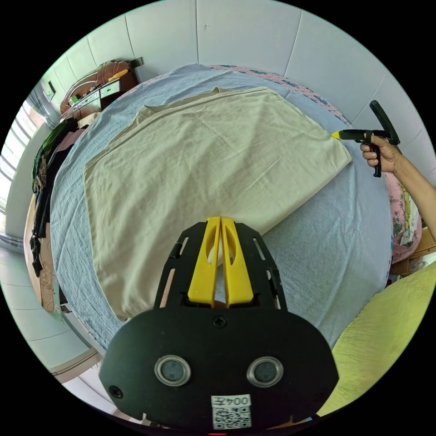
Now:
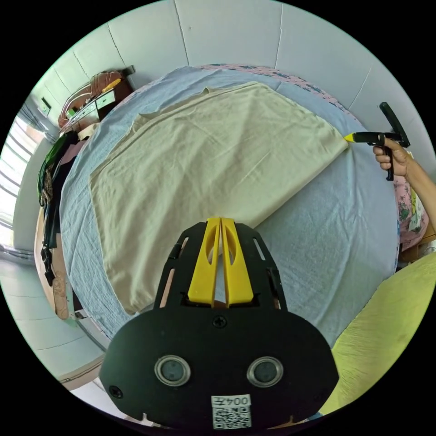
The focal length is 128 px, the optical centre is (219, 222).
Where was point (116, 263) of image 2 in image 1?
[108, 265]
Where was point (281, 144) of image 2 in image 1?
[290, 153]
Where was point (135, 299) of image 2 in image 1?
[128, 305]
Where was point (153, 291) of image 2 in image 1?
[148, 298]
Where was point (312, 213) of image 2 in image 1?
[316, 225]
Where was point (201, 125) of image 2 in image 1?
[210, 124]
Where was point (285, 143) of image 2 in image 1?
[293, 153]
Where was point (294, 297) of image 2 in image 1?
[294, 307]
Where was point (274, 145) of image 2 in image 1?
[283, 153]
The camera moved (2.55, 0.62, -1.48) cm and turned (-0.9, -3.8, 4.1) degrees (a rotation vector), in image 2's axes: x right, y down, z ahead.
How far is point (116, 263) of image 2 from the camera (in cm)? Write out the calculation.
In image 1: (108, 265)
Lens distortion: too large to triangulate
Depth ≈ 21.8 cm
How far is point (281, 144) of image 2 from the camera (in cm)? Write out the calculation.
In image 1: (290, 153)
Lens distortion: too large to triangulate
Depth ≈ 27.5 cm
